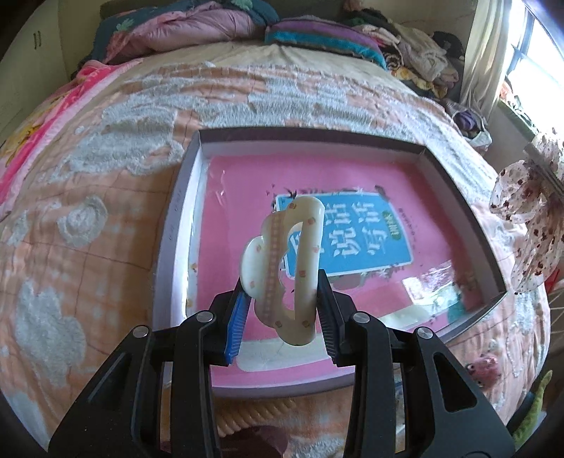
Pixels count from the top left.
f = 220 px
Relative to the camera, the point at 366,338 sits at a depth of 6.4 cm.
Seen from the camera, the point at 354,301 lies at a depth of 15.1 cm.
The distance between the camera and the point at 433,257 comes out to 18.0 cm.
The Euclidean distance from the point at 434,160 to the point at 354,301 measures 22.6 cm.
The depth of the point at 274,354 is 12.4 cm.
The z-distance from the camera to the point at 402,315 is 14.6 cm.
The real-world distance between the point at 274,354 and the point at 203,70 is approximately 54.2 cm.
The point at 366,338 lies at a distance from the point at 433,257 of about 17.0 cm.
